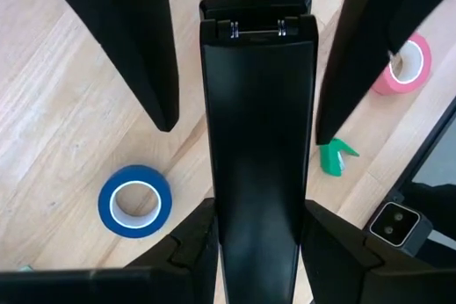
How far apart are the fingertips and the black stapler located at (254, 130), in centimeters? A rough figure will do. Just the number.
4
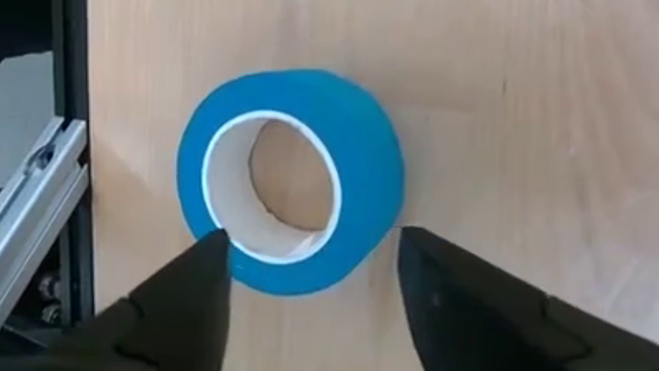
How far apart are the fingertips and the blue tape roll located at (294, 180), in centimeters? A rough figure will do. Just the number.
6
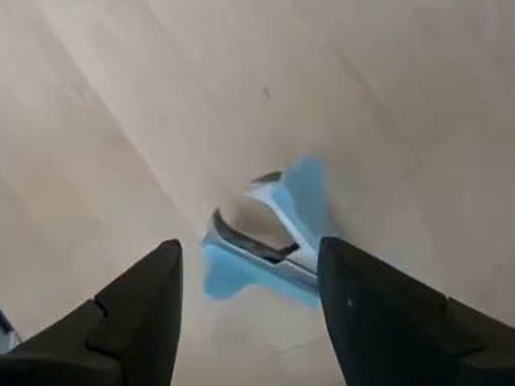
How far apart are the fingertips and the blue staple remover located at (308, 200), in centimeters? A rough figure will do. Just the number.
5
